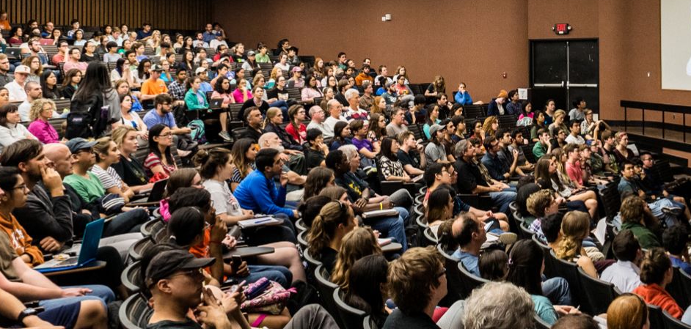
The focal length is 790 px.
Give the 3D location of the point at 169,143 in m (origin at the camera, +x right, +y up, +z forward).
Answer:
(-1.47, 0.17, 7.17)

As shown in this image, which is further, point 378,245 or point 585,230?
point 585,230

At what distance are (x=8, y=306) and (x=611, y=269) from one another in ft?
9.53

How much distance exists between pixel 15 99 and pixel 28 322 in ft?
21.1

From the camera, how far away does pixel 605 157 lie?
424 inches

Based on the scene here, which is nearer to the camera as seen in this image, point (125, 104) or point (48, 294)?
point (48, 294)

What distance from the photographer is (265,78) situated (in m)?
17.2

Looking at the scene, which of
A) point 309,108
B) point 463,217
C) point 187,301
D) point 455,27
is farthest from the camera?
point 455,27

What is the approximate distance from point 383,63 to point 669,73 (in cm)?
702

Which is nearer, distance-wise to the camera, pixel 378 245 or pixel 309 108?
pixel 378 245

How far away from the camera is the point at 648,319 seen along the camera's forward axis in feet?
9.73

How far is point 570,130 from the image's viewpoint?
1251 cm

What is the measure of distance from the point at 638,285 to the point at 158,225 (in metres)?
2.67

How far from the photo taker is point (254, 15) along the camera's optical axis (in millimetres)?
21419

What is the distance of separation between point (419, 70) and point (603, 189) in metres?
10.5

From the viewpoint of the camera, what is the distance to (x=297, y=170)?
7.40 meters

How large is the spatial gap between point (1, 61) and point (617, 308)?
36.3 ft

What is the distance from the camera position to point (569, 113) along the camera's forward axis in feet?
50.0

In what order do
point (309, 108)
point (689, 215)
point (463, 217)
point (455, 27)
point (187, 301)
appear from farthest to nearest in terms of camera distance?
point (455, 27)
point (309, 108)
point (689, 215)
point (463, 217)
point (187, 301)

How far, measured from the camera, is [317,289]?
397cm

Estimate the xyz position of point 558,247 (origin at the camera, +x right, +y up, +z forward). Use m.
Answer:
(1.32, -0.51, 4.79)

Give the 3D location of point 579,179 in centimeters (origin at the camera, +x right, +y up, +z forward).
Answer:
(290, -18, 957)

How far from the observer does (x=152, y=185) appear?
630cm
